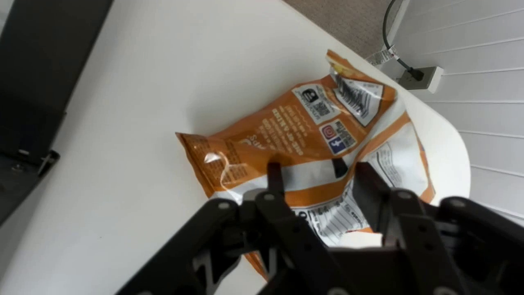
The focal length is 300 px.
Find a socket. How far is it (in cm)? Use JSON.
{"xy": [419, 80], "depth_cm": 93.7}
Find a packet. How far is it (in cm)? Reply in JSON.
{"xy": [266, 137], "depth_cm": 18.1}
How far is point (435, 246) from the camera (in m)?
0.09
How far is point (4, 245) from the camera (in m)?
0.16
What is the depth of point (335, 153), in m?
0.18
